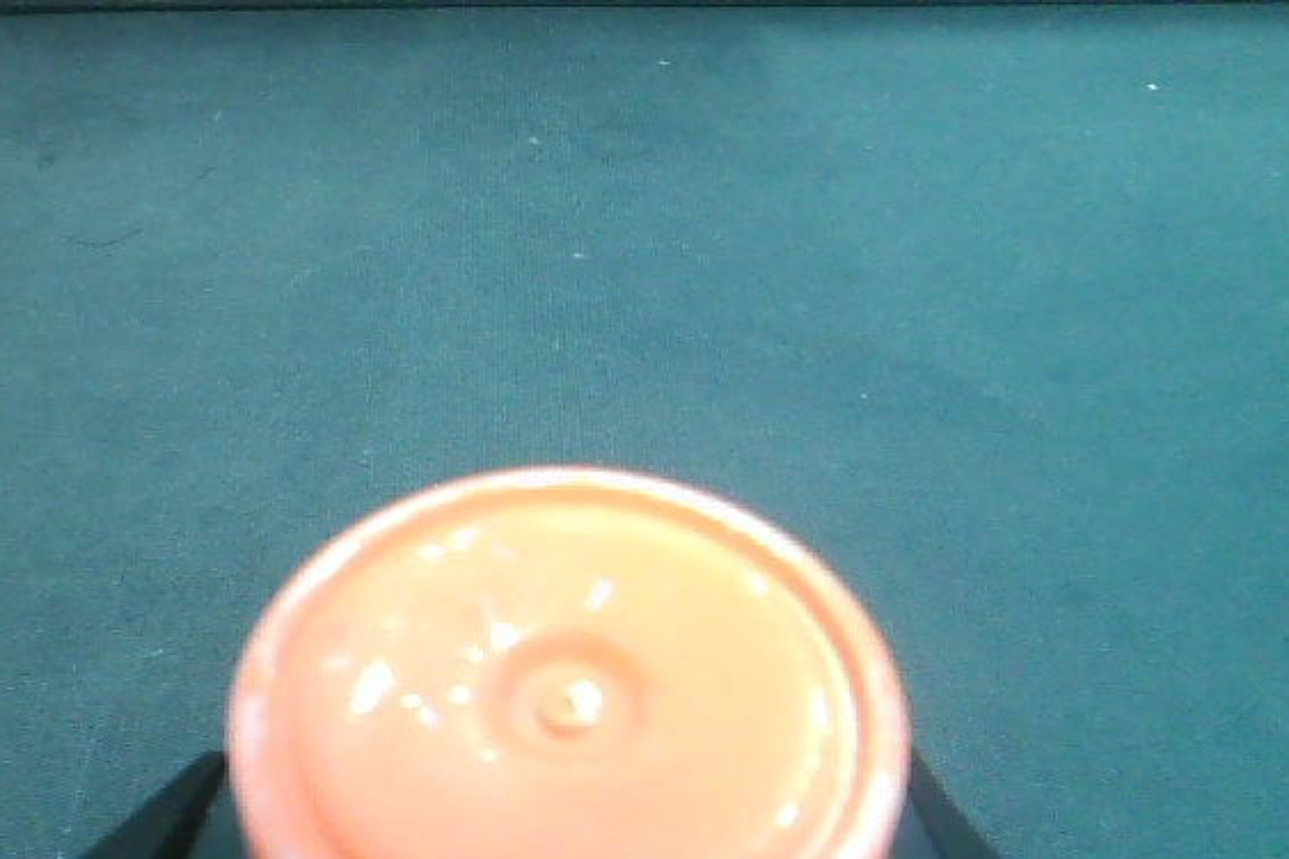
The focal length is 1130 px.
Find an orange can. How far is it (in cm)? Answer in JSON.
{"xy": [568, 727], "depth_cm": 8.0}
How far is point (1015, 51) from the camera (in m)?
0.766
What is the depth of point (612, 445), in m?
0.526
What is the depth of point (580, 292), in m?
0.603
